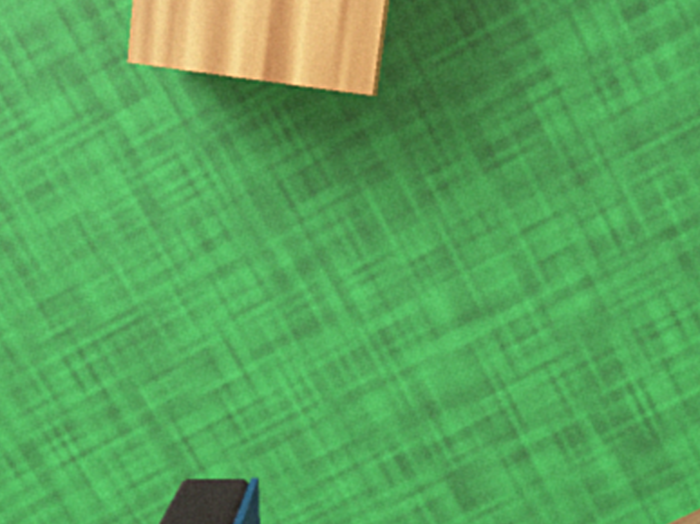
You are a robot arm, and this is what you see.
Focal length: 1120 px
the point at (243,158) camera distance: 8.4 inches
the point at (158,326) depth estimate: 8.6 inches
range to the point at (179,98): 8.4 inches
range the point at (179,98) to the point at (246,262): 1.3 inches
